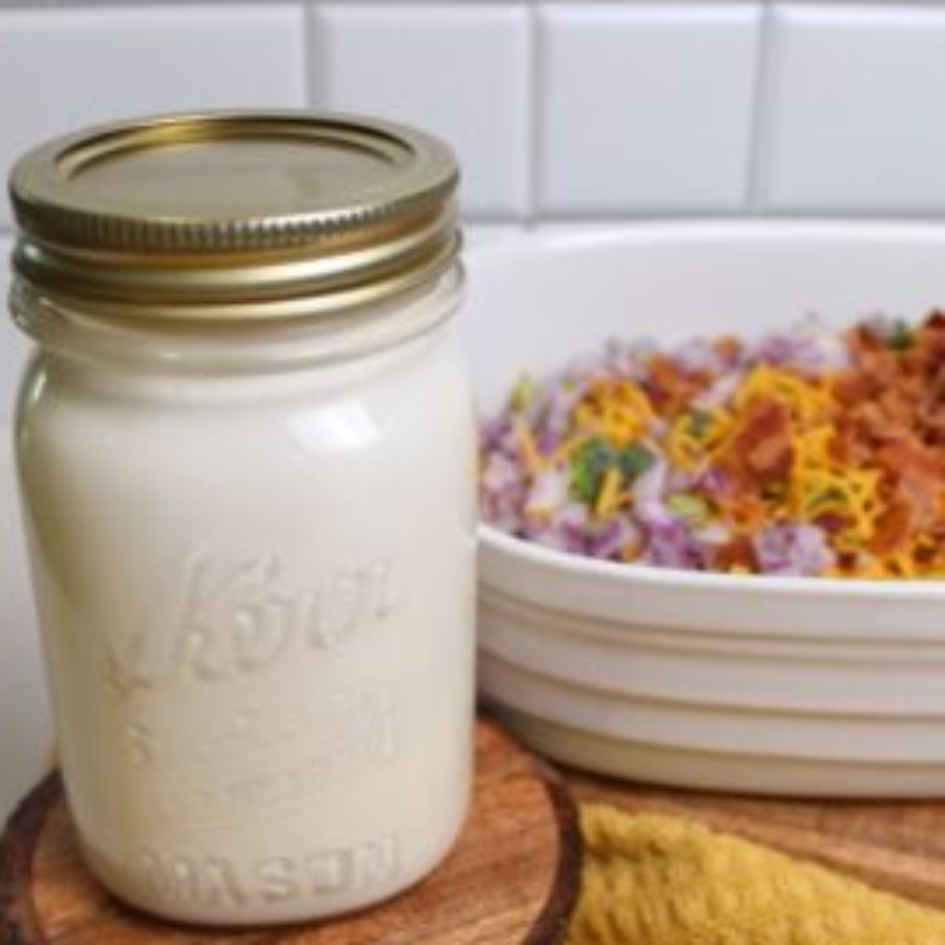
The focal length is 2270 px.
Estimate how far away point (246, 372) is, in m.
0.464
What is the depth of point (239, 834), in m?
0.498
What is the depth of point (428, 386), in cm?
48.7
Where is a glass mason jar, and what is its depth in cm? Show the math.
Pixel: (250, 505)
Edge pixels: (229, 113), (278, 918)
Apparent span = sqrt((278 - 229)^2 + (918 - 113)^2) = 806 px
Physical span ≈ 17.0 cm
Distance from the camera = focal length * physical span / apparent span = 2270 * 17.0 / 806 = 47.9 cm
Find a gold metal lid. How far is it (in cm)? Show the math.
Pixel: (236, 215)
Edge pixels: (19, 218), (453, 208)
Apparent span = sqrt((453 - 19)^2 + (218 - 208)^2) = 434 px
Physical span ≈ 8.8 cm
Distance from the camera = focal length * physical span / apparent span = 2270 * 8.8 / 434 = 46.0 cm
